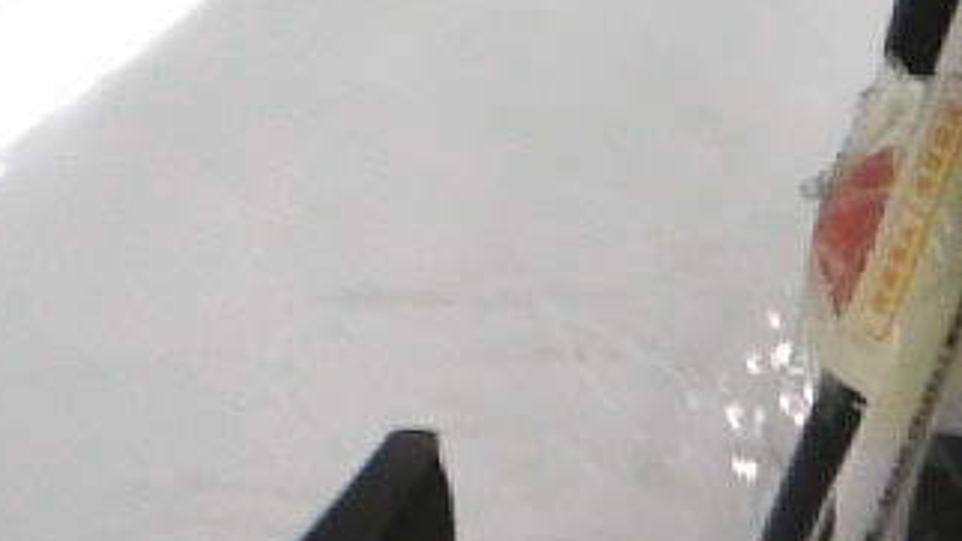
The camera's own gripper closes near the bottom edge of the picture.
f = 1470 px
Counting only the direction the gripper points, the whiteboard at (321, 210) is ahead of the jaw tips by 14 centimeters.
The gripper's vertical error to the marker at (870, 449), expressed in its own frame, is 3 centimeters down.
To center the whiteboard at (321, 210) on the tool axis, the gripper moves 6 centimeters to the left and 3 centimeters down.
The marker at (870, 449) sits 7 centimeters from the gripper's fingertips.
